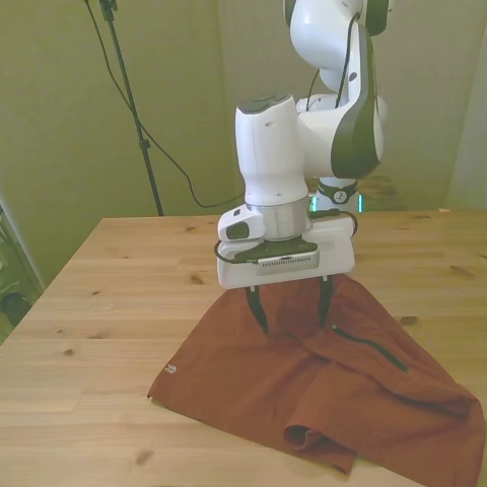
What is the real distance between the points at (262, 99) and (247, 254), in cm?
20.8
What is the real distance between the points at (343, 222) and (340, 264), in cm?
6.1
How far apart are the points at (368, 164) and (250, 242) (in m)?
0.192
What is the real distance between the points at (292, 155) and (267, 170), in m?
0.037
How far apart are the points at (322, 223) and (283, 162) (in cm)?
11.8
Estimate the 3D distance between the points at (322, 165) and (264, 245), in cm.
13.6
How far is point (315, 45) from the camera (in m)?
0.624
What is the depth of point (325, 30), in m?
0.603
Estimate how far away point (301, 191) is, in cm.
52.0
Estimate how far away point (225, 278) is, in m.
0.573
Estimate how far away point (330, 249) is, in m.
0.565
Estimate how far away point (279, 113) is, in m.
0.472
